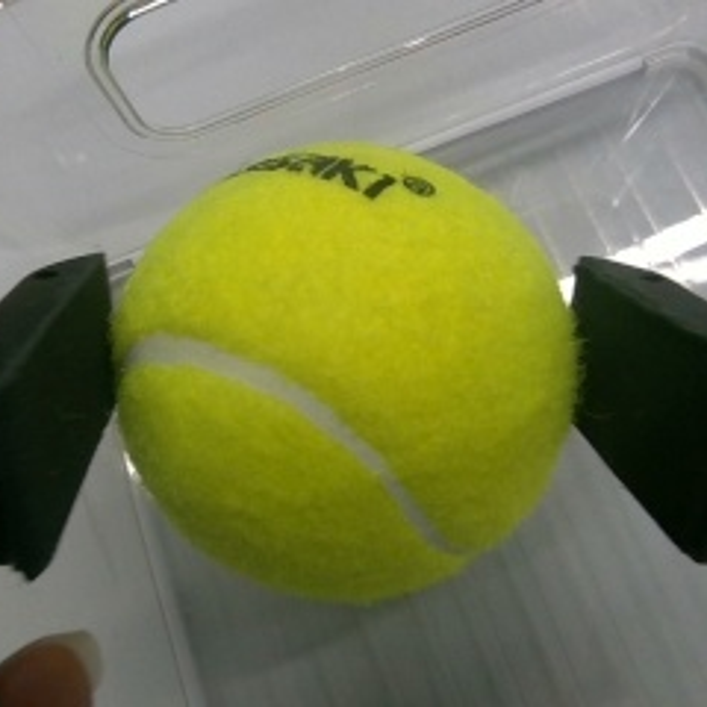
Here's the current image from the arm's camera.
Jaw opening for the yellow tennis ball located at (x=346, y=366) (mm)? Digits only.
67
